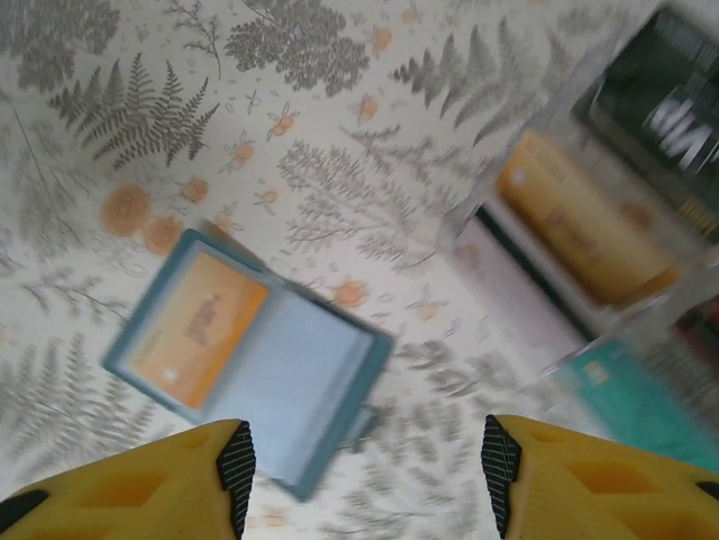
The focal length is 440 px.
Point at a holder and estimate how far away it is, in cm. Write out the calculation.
Location: (247, 359)
Endpoints: (147, 290), (361, 429)
Size in pixels = √((361 − 147)² + (429 − 290)²) = 255 px
Real size ≈ 16.1 cm
Distance = focal length × real size / size in pixels = 440 × 16.1 / 255 = 27.8 cm
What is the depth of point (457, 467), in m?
0.239
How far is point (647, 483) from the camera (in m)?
0.064
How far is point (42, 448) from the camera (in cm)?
28.4
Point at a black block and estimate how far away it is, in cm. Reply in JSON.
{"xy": [663, 101], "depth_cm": 17.7}
